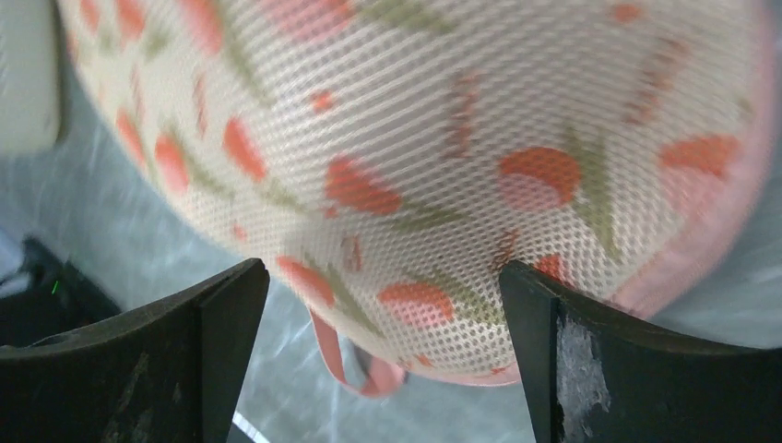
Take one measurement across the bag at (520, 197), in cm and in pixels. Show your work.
True size ≈ 20.3 cm
Edges: (165, 197), (756, 197)
Apparent size = 756 − 165 = 591 px
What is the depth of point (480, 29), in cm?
10.4
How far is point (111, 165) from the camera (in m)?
0.31
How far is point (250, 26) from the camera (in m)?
0.12
